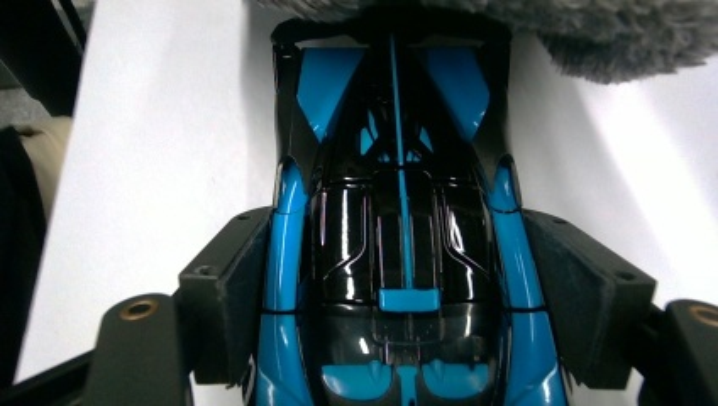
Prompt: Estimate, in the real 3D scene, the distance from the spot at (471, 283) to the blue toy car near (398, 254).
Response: 16 millimetres

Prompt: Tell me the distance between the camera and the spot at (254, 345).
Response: 73 millimetres

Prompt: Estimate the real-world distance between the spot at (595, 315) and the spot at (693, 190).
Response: 97 millimetres

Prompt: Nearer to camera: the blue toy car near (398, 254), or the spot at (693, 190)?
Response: the blue toy car near (398, 254)

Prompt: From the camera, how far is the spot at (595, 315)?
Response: 62 millimetres

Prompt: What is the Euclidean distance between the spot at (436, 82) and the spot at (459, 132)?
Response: 15 millimetres

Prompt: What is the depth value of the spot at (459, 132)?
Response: 87 millimetres

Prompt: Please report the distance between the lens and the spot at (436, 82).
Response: 91 millimetres

